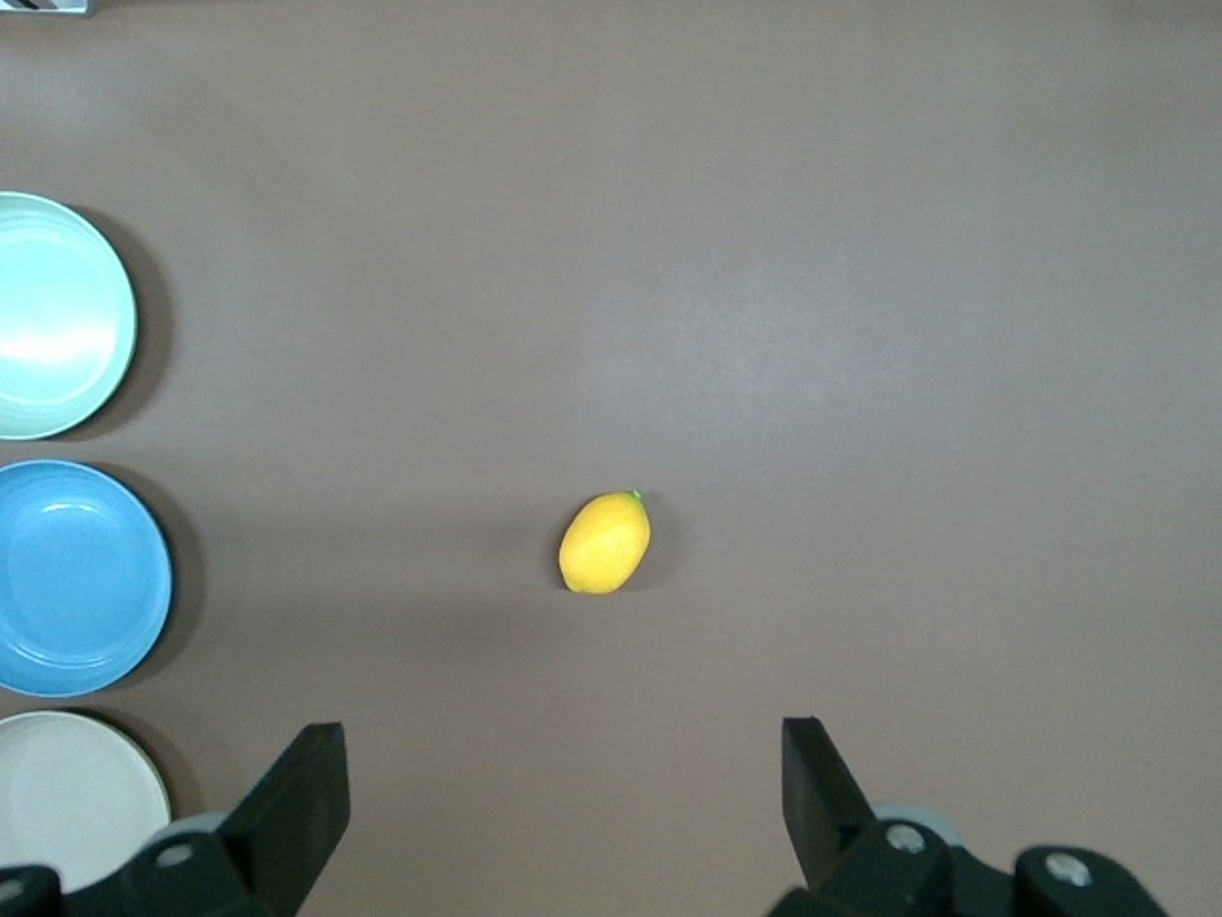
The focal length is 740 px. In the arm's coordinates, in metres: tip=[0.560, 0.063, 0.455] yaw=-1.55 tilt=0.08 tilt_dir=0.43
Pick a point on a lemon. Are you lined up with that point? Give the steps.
Lemon: at (604, 543)
Where the gripper would land: (614, 516)
Gap right in the image: about -0.007 m
Gap up in the image: about -0.020 m
Image right, in the arm's axes = (cos(yaw), sin(yaw)) = (cos(-1.55), sin(-1.55)) = (0.021, -1.000)
Image up, in the arm's axes = (-sin(yaw), cos(yaw)) = (1.000, 0.021)
Move = gap right * image right + gap up * image up = -0.007 * (0.021, -1.000) + (-0.020) * (1.000, 0.021) = (-0.020, 0.007) m
New position = tip + move = (0.560, 0.063) + (-0.020, 0.007) = (0.540, 0.070) m
Length of the move = sqrt((-0.020)^2 + 0.007^2) = 0.021 m
Lined up (within 0.02 m)? 0.021 >= 0.02, so no
